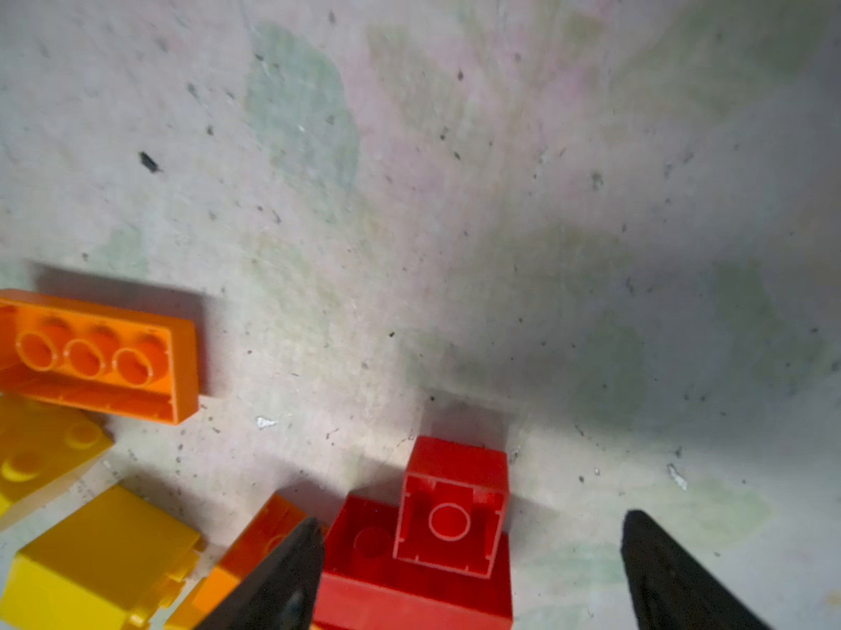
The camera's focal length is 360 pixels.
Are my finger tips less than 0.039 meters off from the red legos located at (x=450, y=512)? Yes.
